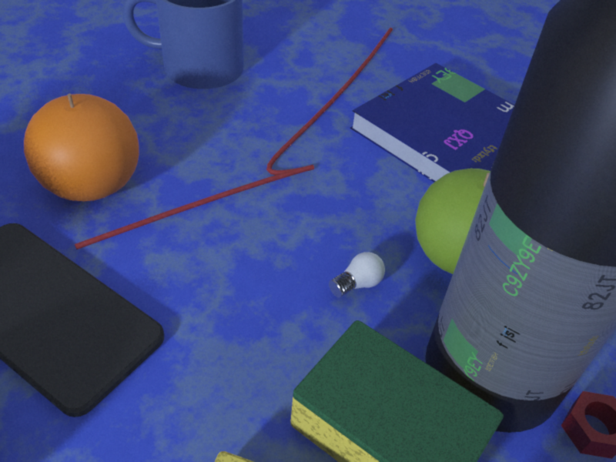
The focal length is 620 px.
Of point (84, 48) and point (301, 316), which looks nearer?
point (301, 316)

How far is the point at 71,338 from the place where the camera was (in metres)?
0.39

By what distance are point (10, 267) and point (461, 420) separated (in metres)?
0.31

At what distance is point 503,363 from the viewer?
0.33 meters

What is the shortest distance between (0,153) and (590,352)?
464mm

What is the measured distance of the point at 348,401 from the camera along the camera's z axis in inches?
13.30

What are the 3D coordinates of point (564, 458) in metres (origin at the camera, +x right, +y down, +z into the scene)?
(0.150, 0.133, 0.365)

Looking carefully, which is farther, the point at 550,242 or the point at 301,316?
the point at 301,316

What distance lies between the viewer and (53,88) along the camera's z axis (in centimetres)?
58.4

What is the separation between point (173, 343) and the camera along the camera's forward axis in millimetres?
403

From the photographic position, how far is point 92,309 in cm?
40.7

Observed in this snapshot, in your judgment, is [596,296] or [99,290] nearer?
[596,296]

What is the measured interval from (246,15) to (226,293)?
0.39 metres

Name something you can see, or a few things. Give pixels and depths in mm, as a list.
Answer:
- nut (583, 430): 360 mm
- sponge (388, 406): 337 mm
- bulb (359, 274): 426 mm

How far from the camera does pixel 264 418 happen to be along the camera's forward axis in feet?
1.22

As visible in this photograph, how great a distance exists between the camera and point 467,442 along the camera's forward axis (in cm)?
32.6

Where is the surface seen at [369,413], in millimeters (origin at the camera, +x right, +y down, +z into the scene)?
(33, 98, 334)

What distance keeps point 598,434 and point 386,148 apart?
0.29m
